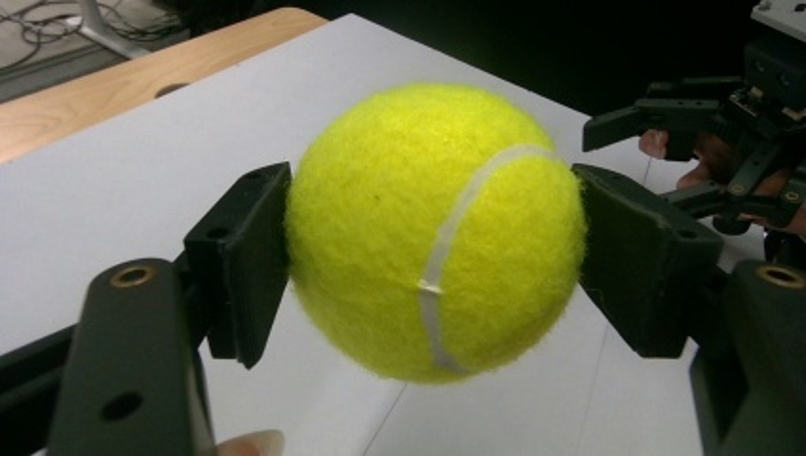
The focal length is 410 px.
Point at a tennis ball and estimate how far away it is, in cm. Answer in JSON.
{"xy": [434, 215], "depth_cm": 7.1}
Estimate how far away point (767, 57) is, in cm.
23.8
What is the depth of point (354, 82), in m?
0.423
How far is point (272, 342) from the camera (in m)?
0.220
